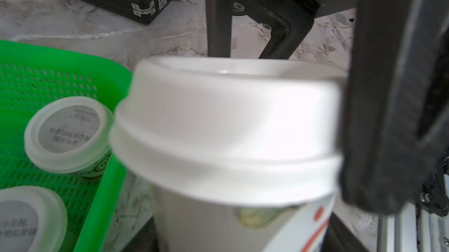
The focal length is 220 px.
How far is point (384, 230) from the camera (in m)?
0.280
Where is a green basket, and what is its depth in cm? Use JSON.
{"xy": [2, 78], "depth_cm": 23.0}
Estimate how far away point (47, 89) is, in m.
0.241
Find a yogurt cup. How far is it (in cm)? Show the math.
Location: (66, 132)
Edge pixels: (60, 173), (78, 96)
Span in the image = √((78 − 60)² + (173 − 96)²) = 79 px
Physical span ≈ 6.9 cm
Distance = focal length × physical span / span in the image = 220 × 6.9 / 79 = 19.2 cm
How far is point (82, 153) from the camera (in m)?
0.187
